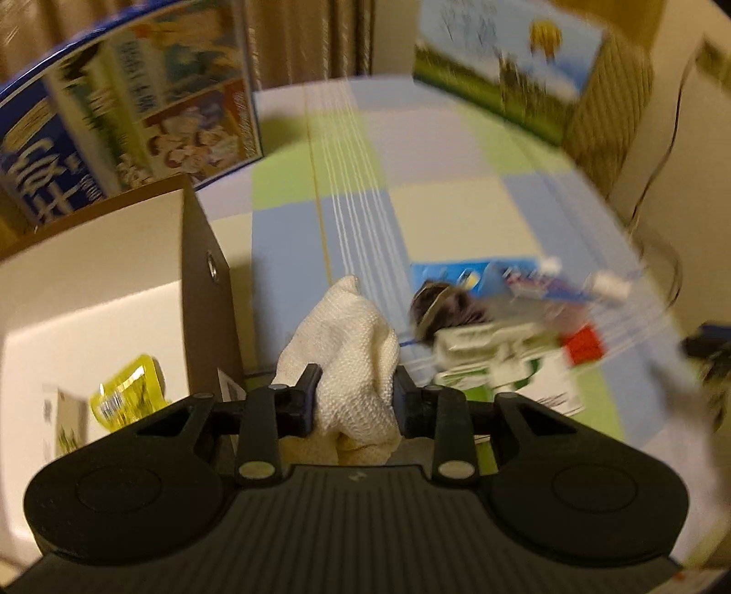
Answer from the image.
Prompt: hey which is further back, the spot at (145, 442) or the spot at (373, 49)
Response: the spot at (373, 49)

Prompt: Calculate the distance from the spot at (243, 429) to the spot at (373, 49). Use cm. Round it.
Response: It comes to 147 cm.

Prompt: Measure the spot at (504, 359) to the spot at (145, 442), straight line. Use cm. Round it.
Response: About 23 cm, straight-line.

Prompt: How far is the spot at (243, 429) from me, looking through this camera? Use cm. Round it.
Response: 8 cm or so.

Prompt: Tell me the distance from the viewpoint to the spot at (481, 307). Use cm. Round it.
Response: Depth: 25 cm.

Prompt: What's the depth to the spot at (504, 359)? Use cm. Round it.
Response: Estimated at 23 cm.

Prompt: Guess how far the spot at (240, 416) is from the lens. Use cm. Round it.
Response: Roughly 9 cm.

